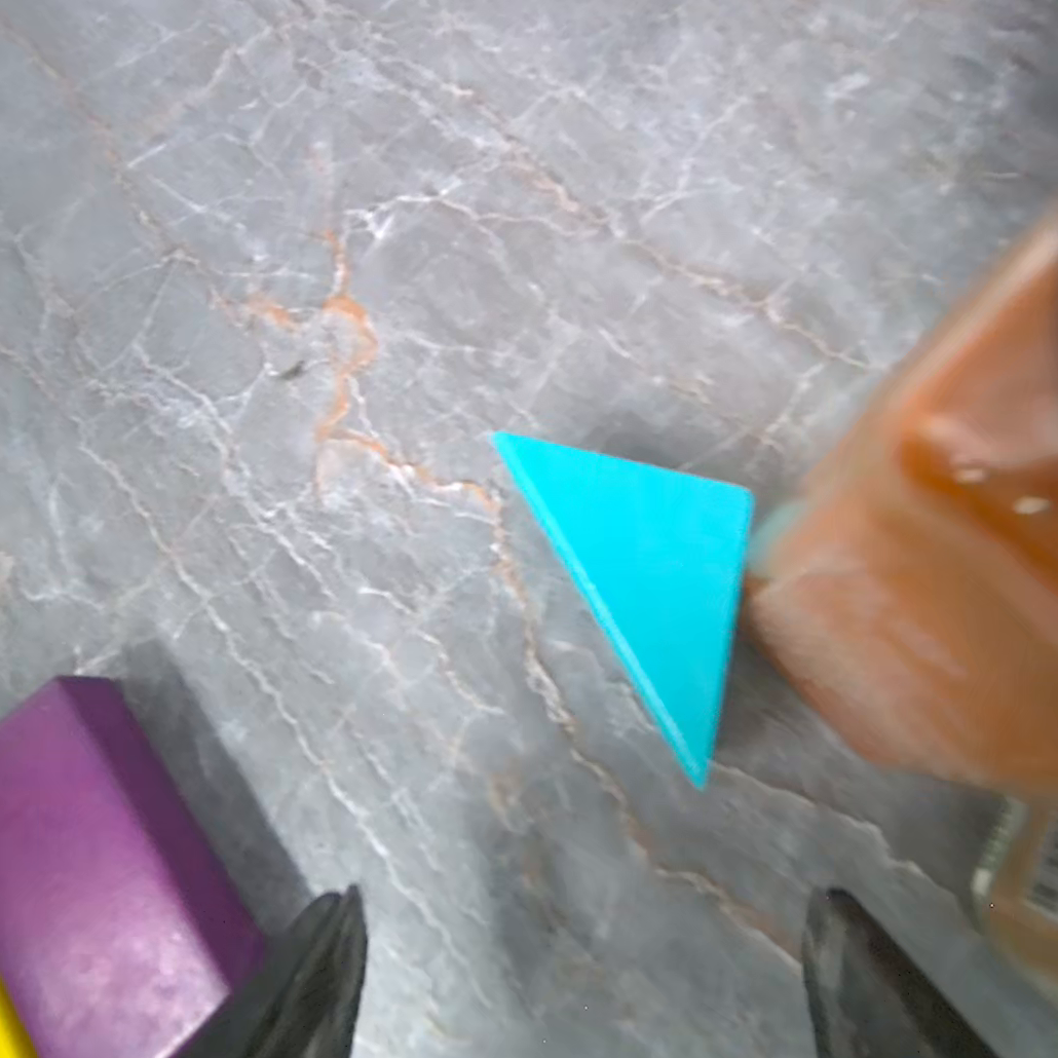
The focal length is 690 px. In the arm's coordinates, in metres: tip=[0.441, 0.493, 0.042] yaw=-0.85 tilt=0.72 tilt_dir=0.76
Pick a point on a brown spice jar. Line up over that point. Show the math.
Brown spice jar: at (1004, 610)
Where the gripper would land: (591, 884)
Gap right in the picture ≈ 0.033 m
Gap up in the picture ≈ 0.033 m
Picture right, in the arm's axes = (cos(yaw), sin(yaw)) = (cos(-0.85), sin(-0.85)) = (0.660, -0.751)
Picture up, in the arm's axes = (-sin(yaw), cos(yaw)) = (0.751, 0.660)
Move = gap right × picture right + gap up × picture up = 0.033 × (0.660, -0.751) + 0.033 × (0.751, 0.660) = (0.047, -0.003) m
New position = tip + move = (0.441, 0.493) + (0.047, -0.003) = (0.488, 0.490) m
Distance to move = √(0.047² + (-0.003)²) = 0.047 m
Lined up before moving (within 0.02 m)? 0.047 ≥ 0.02, so no
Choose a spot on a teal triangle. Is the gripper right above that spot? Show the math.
Teal triangle: at (653, 557)
Where the gripper would land: (591, 884)
Gap right in the picture ≈ 0.010 m
Gap up in the picture ≈ 0.047 m
Picture right, in the arm's axes = (cos(yaw), sin(yaw)) = (cos(-0.85), sin(-0.85)) = (0.660, -0.751)
Picture up, in the arm's axes = (-sin(yaw), cos(yaw)) = (0.751, 0.660)
Move = gap right × picture right + gap up × picture up = 0.010 × (0.660, -0.751) + 0.047 × (0.751, 0.660) = (0.042, 0.024) m
New position = tip + move = (0.441, 0.493) + (0.042, 0.024) = (0.483, 0.517) m
Distance to move = √(0.042² + 0.024²) = 0.048 m
Lined up (within 0.02 m)? 0.048 ≥ 0.02, so no
